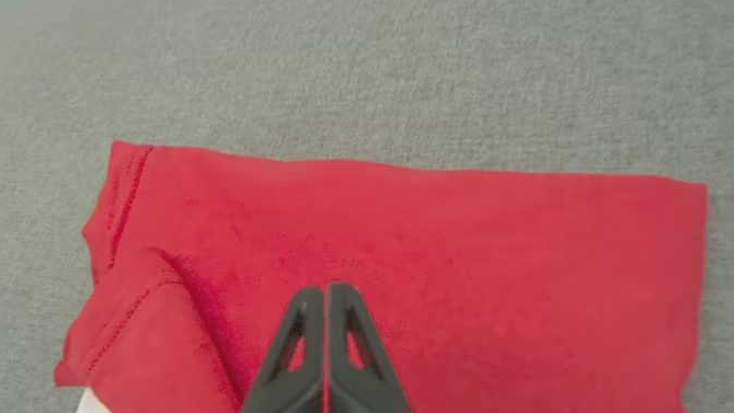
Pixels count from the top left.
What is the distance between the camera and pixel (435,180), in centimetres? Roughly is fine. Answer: 17cm
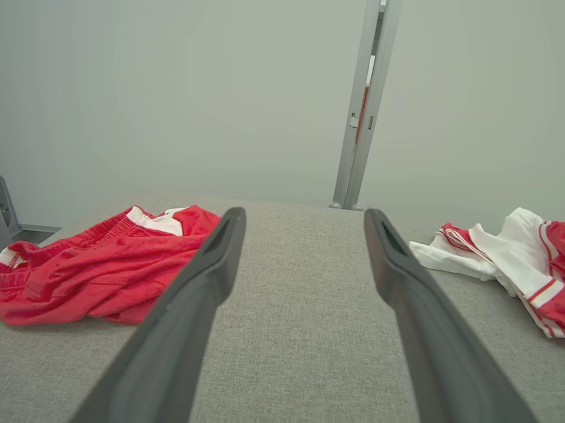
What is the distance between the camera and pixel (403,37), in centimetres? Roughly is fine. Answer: 66cm
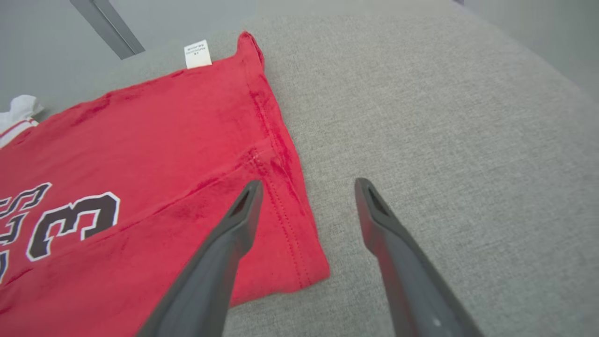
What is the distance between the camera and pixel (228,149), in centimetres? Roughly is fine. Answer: 18cm
